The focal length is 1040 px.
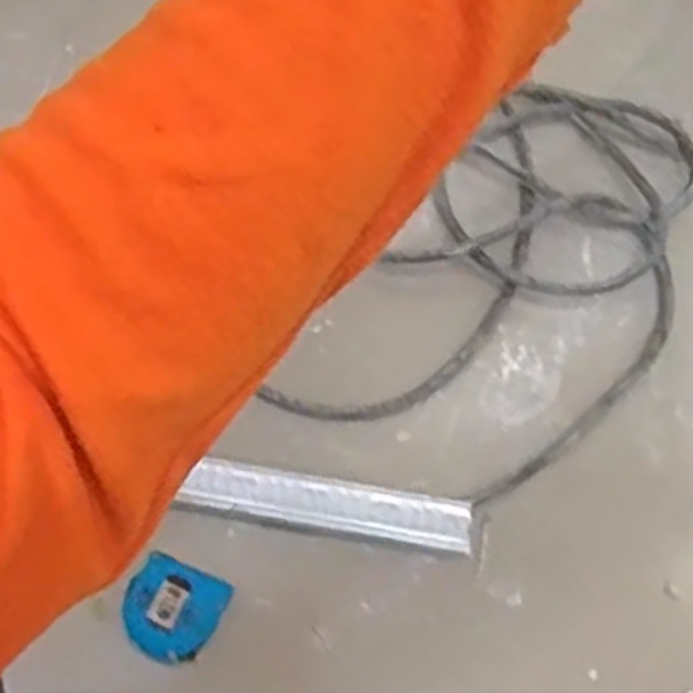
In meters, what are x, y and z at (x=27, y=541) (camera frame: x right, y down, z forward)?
(-0.080, 0.049, 0.255)

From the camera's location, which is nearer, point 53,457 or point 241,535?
point 53,457

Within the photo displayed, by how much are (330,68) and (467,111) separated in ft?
0.135

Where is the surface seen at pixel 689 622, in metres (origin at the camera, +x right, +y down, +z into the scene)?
(0.209, 0.169, 0.696)

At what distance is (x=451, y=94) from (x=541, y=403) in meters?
0.532

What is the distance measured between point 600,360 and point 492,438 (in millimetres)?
98

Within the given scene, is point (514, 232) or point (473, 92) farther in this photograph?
point (514, 232)

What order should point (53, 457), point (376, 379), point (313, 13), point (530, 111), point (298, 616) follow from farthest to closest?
point (530, 111) → point (376, 379) → point (298, 616) → point (53, 457) → point (313, 13)

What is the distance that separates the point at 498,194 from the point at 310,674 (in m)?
0.386

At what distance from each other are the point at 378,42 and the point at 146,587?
48.9 centimetres

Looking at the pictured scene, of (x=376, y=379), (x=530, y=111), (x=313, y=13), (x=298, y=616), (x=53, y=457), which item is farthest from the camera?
(x=530, y=111)

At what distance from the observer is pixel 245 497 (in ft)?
2.264

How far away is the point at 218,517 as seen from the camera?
0.694 meters

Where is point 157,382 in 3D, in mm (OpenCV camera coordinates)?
(-50, 10, 269)

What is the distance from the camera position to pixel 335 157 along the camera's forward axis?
0.253 meters

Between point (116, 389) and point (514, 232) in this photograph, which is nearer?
point (116, 389)

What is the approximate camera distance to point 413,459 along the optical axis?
0.739m

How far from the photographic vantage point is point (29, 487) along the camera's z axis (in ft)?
0.826

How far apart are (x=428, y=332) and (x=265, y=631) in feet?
0.810

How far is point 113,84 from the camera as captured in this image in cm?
25.6

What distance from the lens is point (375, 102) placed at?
0.811 feet

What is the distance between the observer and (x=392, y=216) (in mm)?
282

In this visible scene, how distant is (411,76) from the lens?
0.246 meters
